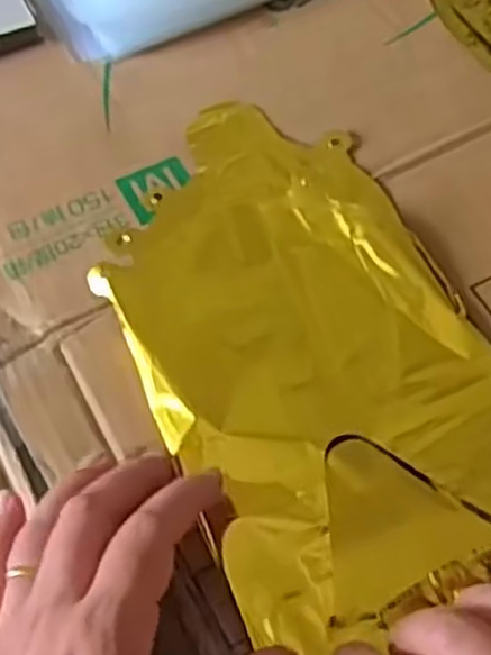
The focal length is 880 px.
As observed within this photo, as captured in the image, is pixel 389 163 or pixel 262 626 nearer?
pixel 262 626

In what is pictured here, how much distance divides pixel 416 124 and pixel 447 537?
218mm

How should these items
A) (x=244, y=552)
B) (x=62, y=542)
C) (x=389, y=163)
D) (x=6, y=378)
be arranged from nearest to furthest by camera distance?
(x=62, y=542)
(x=244, y=552)
(x=6, y=378)
(x=389, y=163)

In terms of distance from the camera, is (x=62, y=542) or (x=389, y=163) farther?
(x=389, y=163)

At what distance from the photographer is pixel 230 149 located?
45.5cm

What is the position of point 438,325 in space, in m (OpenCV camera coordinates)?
(0.087, -0.001, 0.388)

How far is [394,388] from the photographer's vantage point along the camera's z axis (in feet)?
1.228

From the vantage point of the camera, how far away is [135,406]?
381 mm

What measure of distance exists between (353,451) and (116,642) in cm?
12.8

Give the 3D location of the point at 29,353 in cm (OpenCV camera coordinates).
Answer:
(-9.2, 1.2, 40.4)

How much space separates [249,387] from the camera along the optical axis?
37.6cm

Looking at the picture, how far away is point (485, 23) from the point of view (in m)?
0.491

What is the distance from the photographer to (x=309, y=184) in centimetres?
43.0

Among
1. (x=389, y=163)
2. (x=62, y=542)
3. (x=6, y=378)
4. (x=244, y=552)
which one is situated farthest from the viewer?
(x=389, y=163)

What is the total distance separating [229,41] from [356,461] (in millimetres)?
261

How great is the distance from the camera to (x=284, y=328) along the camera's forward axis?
1.276ft

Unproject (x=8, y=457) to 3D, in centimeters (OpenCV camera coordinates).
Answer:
(-9.6, 5.4, 38.2)

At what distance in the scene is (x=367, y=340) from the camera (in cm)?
38.5

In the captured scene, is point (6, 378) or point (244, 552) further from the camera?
point (6, 378)

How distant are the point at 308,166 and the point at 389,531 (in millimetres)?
187

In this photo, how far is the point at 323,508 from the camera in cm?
35.0

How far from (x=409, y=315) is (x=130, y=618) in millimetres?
179

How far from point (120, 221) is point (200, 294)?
0.224 feet
